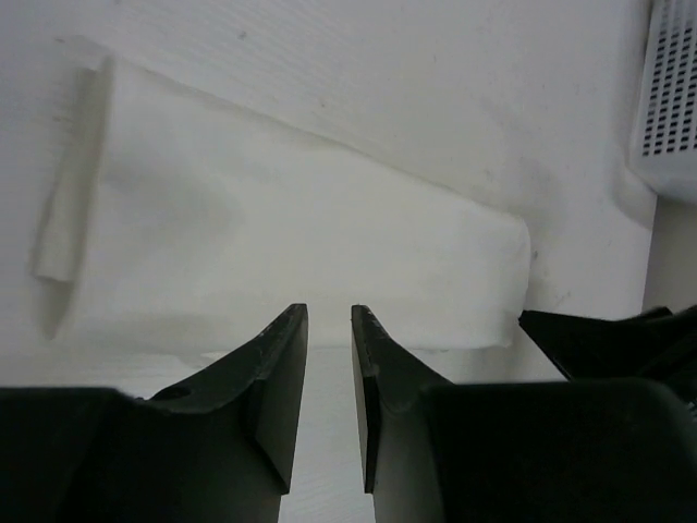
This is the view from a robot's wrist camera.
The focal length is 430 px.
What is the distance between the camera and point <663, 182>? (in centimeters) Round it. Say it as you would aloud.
fifty-six centimetres

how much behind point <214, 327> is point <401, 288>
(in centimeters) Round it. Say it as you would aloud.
nine centimetres

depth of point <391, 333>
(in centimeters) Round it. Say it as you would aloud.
twenty-nine centimetres

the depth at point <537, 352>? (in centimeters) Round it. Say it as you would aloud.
forty-four centimetres

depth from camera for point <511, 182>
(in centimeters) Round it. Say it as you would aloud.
thirty-seven centimetres

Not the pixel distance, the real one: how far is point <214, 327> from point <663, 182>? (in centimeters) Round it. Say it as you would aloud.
sixty-three centimetres

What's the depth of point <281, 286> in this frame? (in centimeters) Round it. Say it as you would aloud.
twenty-three centimetres

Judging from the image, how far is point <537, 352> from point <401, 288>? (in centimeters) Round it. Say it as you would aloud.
twenty-three centimetres

